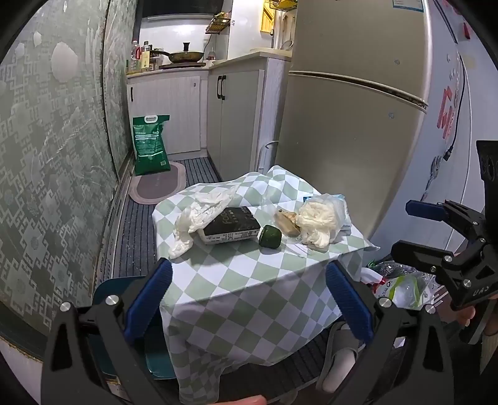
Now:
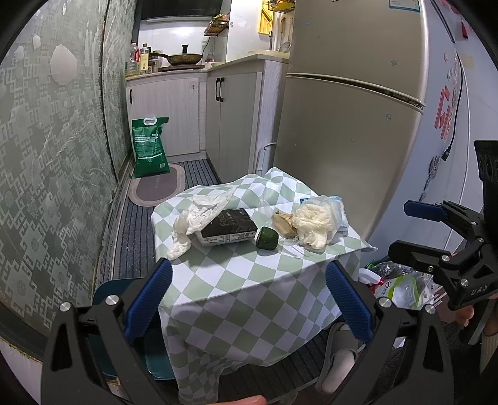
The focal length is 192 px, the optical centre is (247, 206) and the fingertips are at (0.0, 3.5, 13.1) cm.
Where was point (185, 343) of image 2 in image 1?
[187, 343]
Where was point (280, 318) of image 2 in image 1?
[282, 317]
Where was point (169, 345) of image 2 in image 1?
[170, 345]
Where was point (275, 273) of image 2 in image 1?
[279, 272]
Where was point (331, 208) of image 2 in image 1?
[334, 207]
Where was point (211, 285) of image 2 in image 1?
[214, 284]
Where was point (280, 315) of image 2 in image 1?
[283, 314]
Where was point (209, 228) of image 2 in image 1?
[211, 226]
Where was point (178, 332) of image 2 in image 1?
[180, 332]
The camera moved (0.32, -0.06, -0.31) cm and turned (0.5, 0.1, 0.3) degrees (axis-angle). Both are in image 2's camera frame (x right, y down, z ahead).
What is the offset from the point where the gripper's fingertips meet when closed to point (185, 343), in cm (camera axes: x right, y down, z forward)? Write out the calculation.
In image 1: (187, 343)
Lens distortion: too large to triangulate
Estimated depth ≈ 17.4 cm
Right of the camera ≈ -7.3 cm
Down from the camera ≈ 16.1 cm
Offset = (right, down, depth) - fingertips = (-7.3, 16.1, 17.4) - (0.0, 3.5, 13.1) = (-7.3, 12.6, 4.3) cm
If I closed now, would that point be between the fingertips? no
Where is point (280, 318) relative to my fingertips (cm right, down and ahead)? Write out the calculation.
In image 1: (282, 317)
Lens distortion: too large to triangulate
Estimated depth ≈ 20.2 cm
Right of the camera ≈ 4.0 cm
Down from the camera ≈ 13.6 cm
Offset = (right, down, depth) - fingertips = (4.0, 13.6, 20.2) - (0.0, 3.5, 13.1) = (4.0, 10.1, 7.1) cm
If I closed now, would that point be between the fingertips? no
